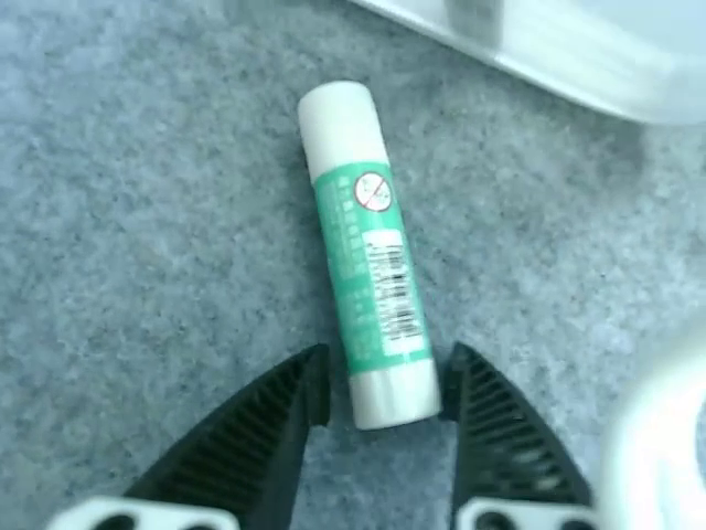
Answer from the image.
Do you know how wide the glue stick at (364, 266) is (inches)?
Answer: Approx. 0.8 in
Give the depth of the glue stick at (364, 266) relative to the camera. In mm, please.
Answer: Approx. 116 mm
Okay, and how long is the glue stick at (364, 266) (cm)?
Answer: Approx. 8.5 cm
